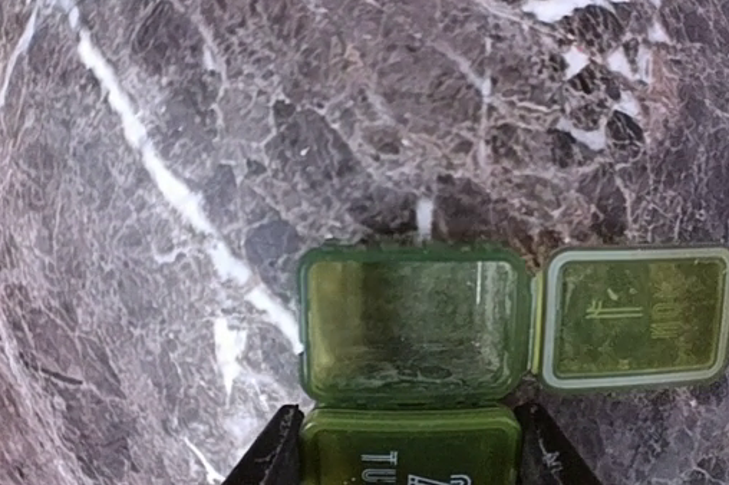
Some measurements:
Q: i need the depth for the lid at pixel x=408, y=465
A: 77 mm
